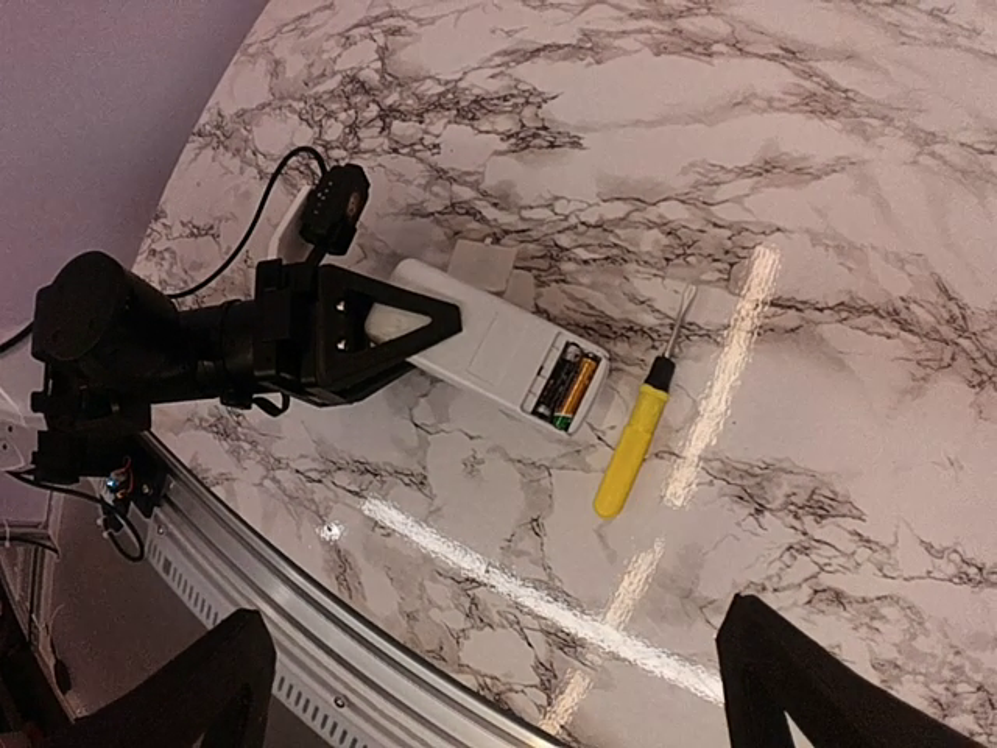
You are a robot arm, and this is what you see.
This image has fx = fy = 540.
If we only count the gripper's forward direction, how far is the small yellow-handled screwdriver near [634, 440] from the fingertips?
0.189 meters
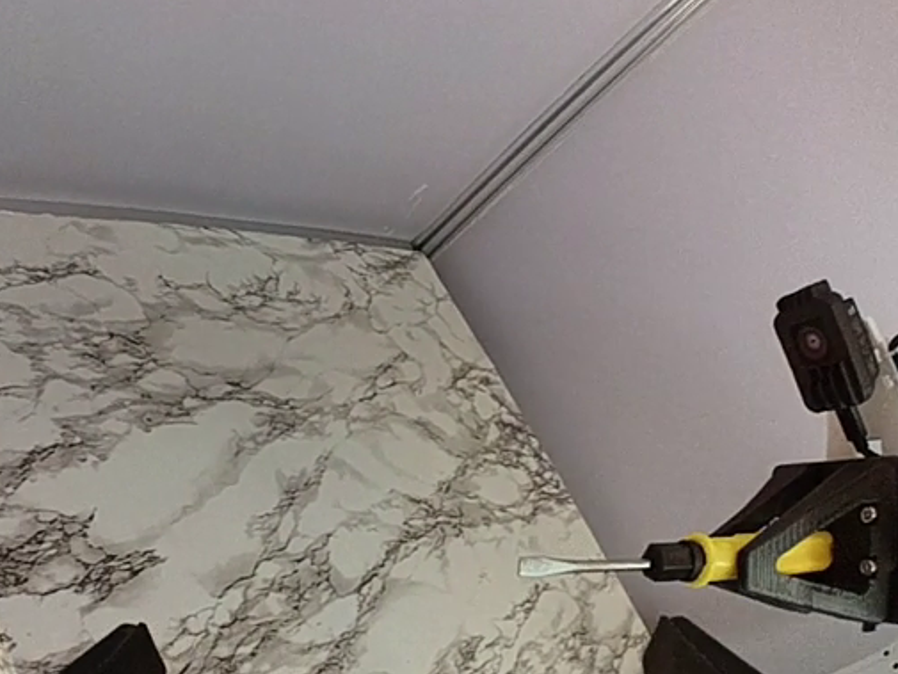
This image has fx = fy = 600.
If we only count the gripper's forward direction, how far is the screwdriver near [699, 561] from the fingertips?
0.070 meters
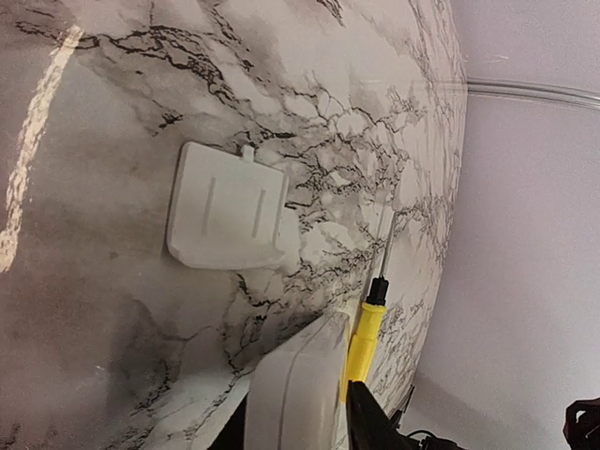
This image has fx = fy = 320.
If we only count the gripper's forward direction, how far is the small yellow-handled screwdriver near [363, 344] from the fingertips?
0.099 meters
